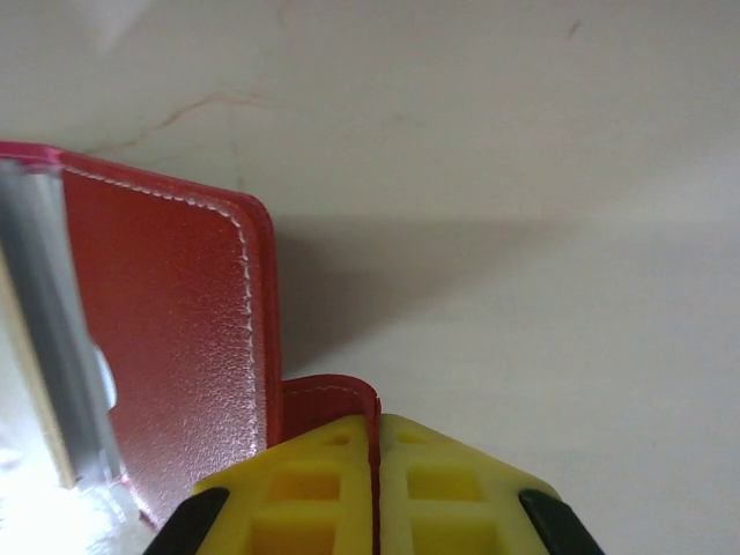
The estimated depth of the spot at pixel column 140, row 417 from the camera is 111 mm.
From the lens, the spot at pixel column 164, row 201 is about 85 mm away.
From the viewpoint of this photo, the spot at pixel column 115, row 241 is 94 mm away.
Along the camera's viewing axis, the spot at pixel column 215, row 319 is 87 mm out.
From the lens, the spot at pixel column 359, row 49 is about 87 mm away.
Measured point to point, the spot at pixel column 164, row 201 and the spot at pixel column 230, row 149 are 20 mm apart.
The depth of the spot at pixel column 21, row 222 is 99 mm.
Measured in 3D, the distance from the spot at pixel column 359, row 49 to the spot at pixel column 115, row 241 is 63 mm.
